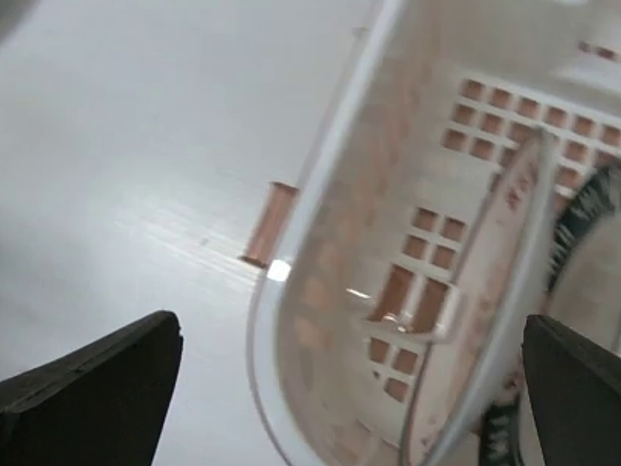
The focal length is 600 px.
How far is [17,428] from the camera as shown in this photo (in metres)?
0.086

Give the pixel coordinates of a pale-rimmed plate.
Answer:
[481,300]

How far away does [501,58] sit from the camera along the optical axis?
1.407 ft

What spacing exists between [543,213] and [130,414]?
0.175 metres

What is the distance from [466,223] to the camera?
0.429 m

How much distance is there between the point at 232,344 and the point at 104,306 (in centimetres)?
10.2

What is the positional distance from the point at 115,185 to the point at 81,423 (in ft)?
1.316

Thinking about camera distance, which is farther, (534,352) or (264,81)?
(264,81)

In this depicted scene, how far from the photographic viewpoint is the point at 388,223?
1.408 ft

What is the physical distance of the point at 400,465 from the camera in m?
0.320

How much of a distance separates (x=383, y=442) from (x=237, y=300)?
0.151 meters

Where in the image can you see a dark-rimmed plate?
(601, 252)

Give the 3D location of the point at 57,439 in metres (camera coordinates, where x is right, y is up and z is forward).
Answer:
(-0.039, -0.032, 0.096)

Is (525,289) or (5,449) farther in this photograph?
(525,289)

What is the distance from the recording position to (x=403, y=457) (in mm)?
329

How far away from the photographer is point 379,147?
357 mm

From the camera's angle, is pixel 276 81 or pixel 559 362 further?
pixel 276 81

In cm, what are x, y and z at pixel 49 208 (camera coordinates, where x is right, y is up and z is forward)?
(-20.1, 1.9, 48.5)

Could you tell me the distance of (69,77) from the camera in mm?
509
